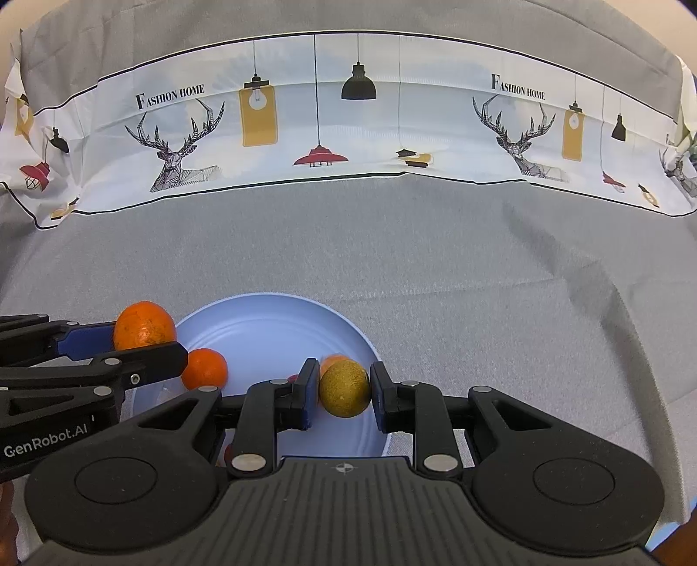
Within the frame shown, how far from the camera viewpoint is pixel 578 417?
22.4cm

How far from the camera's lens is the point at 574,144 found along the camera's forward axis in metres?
0.515

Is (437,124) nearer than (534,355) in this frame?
No

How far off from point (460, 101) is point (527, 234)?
290 millimetres

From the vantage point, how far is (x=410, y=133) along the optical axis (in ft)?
1.689

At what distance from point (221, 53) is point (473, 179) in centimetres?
46.0

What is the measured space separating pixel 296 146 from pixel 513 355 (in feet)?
1.455

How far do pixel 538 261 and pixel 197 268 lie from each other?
39.8 centimetres

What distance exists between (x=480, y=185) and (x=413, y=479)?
47.1cm

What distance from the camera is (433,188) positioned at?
42.7 centimetres

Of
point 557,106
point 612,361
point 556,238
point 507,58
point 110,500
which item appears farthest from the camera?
point 557,106

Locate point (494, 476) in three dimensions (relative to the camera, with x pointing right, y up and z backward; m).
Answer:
(0.028, -0.035, -0.050)

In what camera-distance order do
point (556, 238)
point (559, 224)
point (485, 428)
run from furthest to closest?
point (559, 224), point (556, 238), point (485, 428)

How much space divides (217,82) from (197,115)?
0.227 feet

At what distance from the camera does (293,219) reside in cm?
38.5

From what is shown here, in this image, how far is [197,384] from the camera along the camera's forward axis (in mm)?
224

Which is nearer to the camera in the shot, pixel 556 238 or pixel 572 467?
pixel 572 467

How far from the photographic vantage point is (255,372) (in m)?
0.256

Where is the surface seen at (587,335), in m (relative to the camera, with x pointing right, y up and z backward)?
(0.260, -0.046, -0.278)

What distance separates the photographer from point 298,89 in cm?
46.3

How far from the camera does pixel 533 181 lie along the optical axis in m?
0.468

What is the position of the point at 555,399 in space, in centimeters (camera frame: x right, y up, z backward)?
(18.9, -9.7, -23.8)
